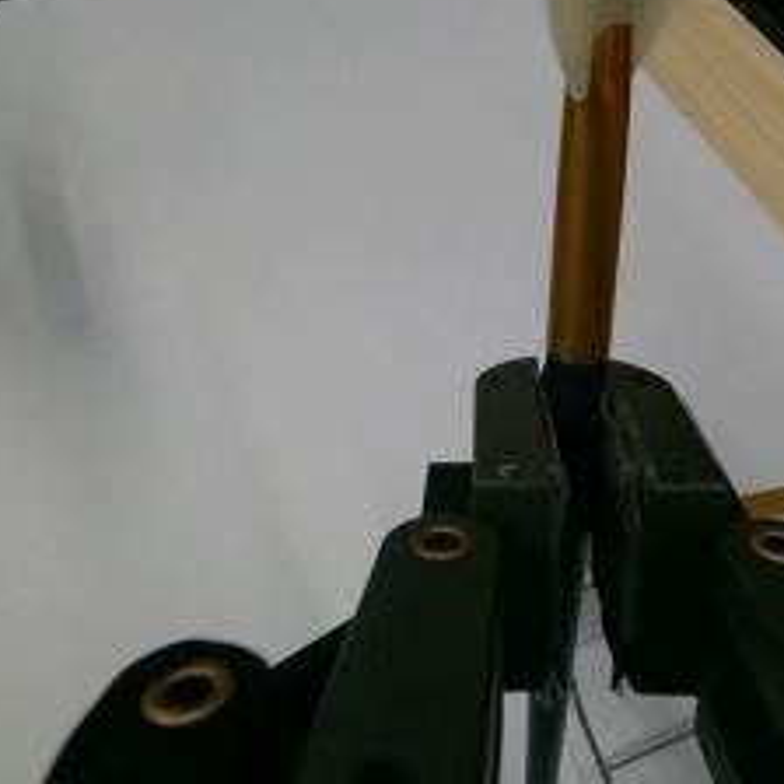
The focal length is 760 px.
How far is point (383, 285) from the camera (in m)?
0.366
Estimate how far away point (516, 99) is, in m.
0.424
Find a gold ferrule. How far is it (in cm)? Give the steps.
Pixel: (596, 117)
Edges: (578, 363), (602, 28)
Apparent size = √((602 - 578)² + (363 - 28)²) = 336 px
True size ≈ 3.7 cm
Distance = focal length × true size / apparent size = 760 × 3.7 / 336 = 8.4 cm
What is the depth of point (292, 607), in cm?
29.3
